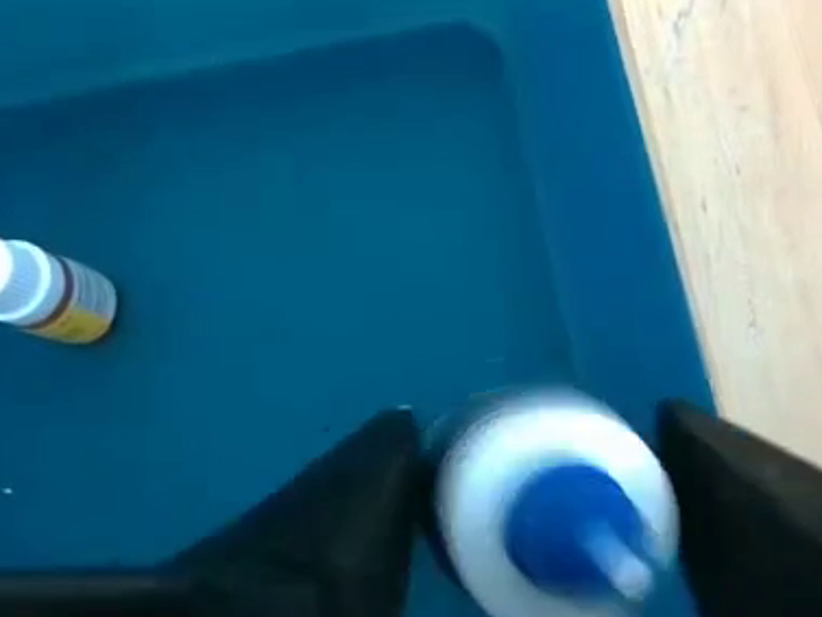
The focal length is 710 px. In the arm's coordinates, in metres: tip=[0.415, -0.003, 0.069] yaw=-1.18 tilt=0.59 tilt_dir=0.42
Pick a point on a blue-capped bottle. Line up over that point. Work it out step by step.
Blue-capped bottle: at (554, 515)
Spot straight below the gripper: (539, 423)
Error right in the image ≈ -0.001 m
Error up in the image ≈ -0.011 m
Image right, in the arm's axes = (cos(yaw), sin(yaw)) = (cos(-1.18), sin(-1.18)) = (0.381, -0.925)
Image up, in the arm's axes = (-sin(yaw), cos(yaw)) = (0.925, 0.381)
Move = error right * image right + error up * image up = -0.001 * (0.381, -0.925) + (-0.011) * (0.925, 0.381) = (-0.011, -0.003) m
Target = tip + move = (0.415, -0.003) + (-0.011, -0.003) = (0.404, -0.006) m
Length of the move = sqrt((-0.011)^2 + (-0.003)^2) = 0.011 m
Lined up already (within 0.02 m)? 0.011 < 0.02, so yes
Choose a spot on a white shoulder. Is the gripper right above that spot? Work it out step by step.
White shoulder: at (480, 480)
Spot straight below the gripper: (539, 423)
Error right in the image ≈ -0.009 m
Error up in the image ≈ -0.008 m
Image right, in the arm's axes = (cos(yaw), sin(yaw)) = (cos(-1.18), sin(-1.18)) = (0.381, -0.925)
Image up, in the arm's axes = (-sin(yaw), cos(yaw)) = (0.925, 0.381)
Move = error right * image right + error up * image up = -0.009 * (0.381, -0.925) + (-0.008) * (0.925, 0.381) = (-0.011, 0.005) m
Target = tip + move = (0.415, -0.003) + (-0.011, 0.005) = (0.404, 0.002) m
Length of the move = sqrt((-0.011)^2 + 0.005^2) = 0.012 m
Lined up (within 0.02 m)? 0.012 < 0.02, so yes
